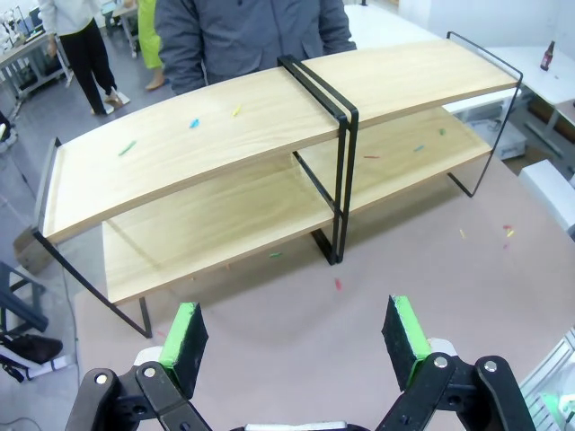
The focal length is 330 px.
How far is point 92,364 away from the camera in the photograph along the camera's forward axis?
0.546 meters

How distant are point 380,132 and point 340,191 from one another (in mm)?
249

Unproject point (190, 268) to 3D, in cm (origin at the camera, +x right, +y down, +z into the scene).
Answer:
(-15.3, 7.7, 49.4)

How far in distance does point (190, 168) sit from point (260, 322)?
1.145 feet

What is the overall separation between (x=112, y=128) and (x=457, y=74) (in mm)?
574

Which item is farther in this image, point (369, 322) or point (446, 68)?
point (369, 322)

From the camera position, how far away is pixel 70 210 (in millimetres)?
344

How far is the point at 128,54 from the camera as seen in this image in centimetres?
334.7

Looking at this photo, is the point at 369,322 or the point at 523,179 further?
the point at 523,179

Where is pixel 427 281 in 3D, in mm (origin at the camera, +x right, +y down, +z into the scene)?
(286, 125, 619)

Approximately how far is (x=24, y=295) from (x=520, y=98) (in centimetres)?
367.9

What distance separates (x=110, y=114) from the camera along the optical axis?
8.194 ft

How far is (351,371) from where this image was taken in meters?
0.529

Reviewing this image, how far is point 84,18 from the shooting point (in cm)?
158.6

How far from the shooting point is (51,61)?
317.7cm

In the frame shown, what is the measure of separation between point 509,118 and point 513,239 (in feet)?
6.546

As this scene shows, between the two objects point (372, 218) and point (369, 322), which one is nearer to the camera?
point (369, 322)

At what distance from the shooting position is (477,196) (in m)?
0.739

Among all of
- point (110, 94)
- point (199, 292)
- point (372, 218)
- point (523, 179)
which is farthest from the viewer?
point (110, 94)

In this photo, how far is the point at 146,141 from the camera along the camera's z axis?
40.5cm

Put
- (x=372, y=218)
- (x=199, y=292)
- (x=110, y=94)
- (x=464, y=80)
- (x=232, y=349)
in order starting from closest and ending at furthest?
(x=464, y=80) < (x=232, y=349) < (x=199, y=292) < (x=372, y=218) < (x=110, y=94)

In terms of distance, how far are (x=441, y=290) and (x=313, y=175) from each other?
34.9 cm

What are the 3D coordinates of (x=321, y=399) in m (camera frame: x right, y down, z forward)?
(0.058, 0.308, 0.503)
